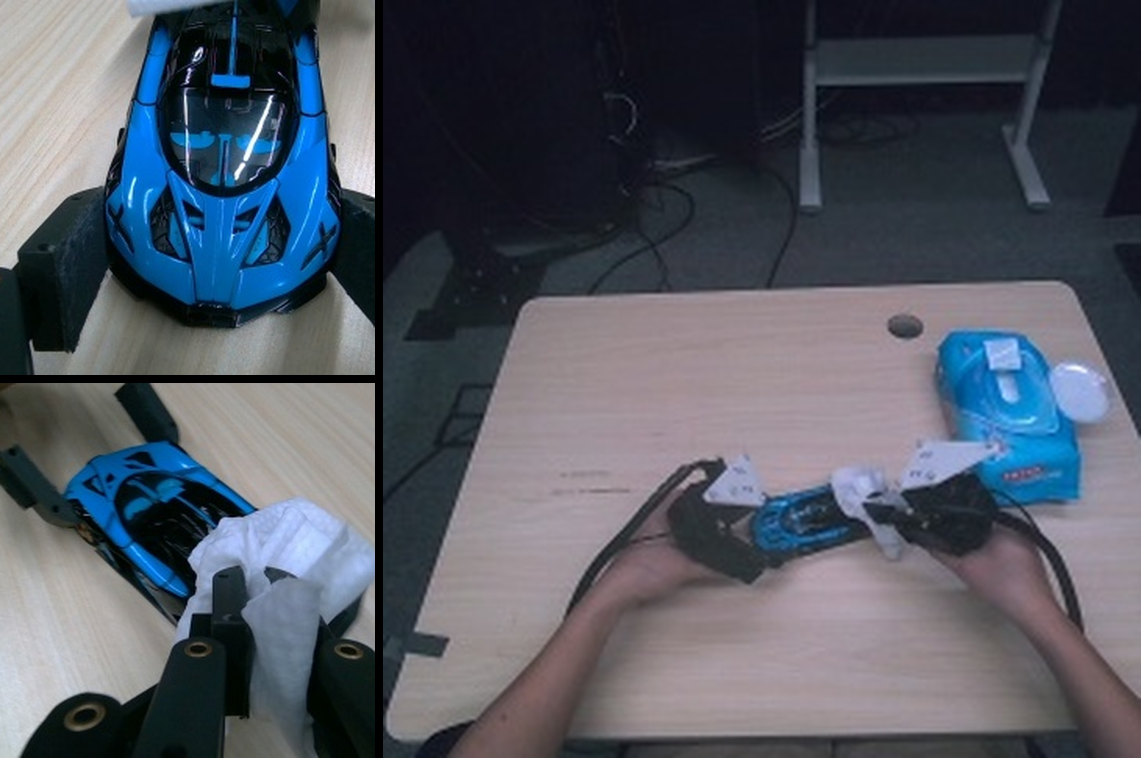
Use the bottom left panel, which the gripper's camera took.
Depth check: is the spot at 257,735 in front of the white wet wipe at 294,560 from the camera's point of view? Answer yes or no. No.
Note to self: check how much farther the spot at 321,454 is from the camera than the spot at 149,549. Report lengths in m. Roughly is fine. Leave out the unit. 0.07
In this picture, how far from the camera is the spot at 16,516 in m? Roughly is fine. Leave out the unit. 0.18
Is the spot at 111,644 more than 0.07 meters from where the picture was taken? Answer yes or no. Yes.
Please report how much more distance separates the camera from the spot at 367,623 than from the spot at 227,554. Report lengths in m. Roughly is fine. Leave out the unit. 0.06
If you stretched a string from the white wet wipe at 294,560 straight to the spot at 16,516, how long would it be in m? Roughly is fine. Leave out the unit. 0.15
